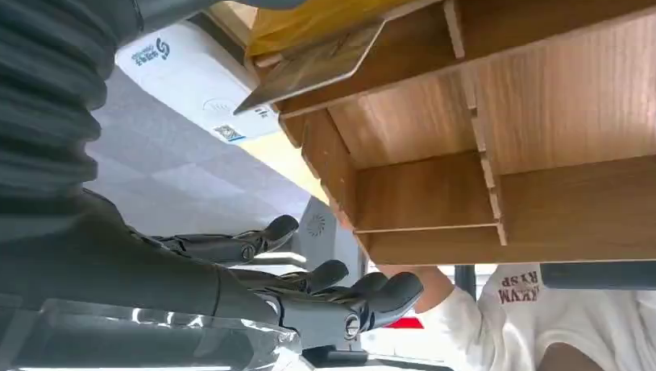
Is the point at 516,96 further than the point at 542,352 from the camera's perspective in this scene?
No

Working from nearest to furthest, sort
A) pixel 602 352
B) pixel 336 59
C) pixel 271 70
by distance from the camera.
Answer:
1. pixel 336 59
2. pixel 271 70
3. pixel 602 352

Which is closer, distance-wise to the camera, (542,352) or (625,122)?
(625,122)

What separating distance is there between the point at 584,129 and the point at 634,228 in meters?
0.06

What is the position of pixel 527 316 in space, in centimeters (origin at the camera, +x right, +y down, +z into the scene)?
(40.7, 26.9, 69.8)

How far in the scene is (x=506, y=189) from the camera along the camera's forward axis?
24.4cm

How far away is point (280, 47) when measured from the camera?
0.590 feet

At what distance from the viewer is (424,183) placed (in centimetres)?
25.0

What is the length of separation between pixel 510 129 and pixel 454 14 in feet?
0.36

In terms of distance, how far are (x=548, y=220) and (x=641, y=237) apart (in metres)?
0.05

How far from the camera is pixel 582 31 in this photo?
133 mm

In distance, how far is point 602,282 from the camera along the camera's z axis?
35.3cm

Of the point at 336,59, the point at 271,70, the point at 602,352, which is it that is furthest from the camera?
the point at 602,352

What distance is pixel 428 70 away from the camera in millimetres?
161

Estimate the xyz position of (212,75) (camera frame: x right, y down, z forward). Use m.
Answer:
(-0.085, -0.081, 0.257)

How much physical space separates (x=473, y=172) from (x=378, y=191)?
0.07m

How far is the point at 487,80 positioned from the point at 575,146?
0.07 metres

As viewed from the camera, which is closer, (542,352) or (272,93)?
(272,93)

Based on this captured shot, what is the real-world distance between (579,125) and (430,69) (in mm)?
117

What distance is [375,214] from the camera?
257 millimetres

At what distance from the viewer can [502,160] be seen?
24.1 centimetres

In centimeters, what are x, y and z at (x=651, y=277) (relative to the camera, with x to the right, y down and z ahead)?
(32.1, 9.1, 33.8)

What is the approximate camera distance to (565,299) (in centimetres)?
66.5
